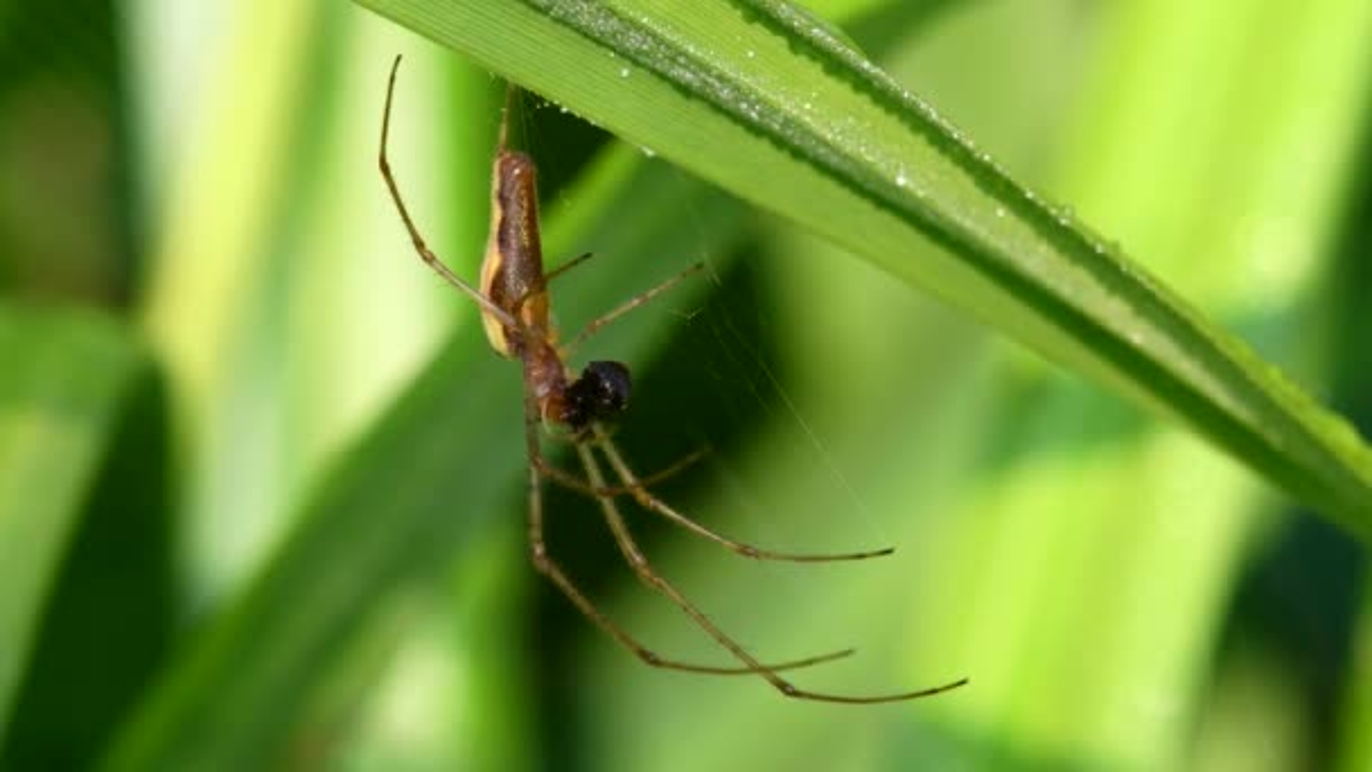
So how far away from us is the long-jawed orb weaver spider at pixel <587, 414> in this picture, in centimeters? The camera is 9 cm from the long-jawed orb weaver spider at pixel <587, 414>.
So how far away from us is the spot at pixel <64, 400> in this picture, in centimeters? The camera is 9 cm from the spot at pixel <64, 400>.
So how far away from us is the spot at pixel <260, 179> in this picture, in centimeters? The camera is 12 cm from the spot at pixel <260, 179>.
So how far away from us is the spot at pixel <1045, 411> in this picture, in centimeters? The camera is 10 cm from the spot at pixel <1045, 411>.
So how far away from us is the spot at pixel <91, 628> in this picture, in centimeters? The camera is 11 cm from the spot at pixel <91, 628>.
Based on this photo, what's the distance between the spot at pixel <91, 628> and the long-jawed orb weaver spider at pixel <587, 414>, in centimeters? Best guess: 3 cm.
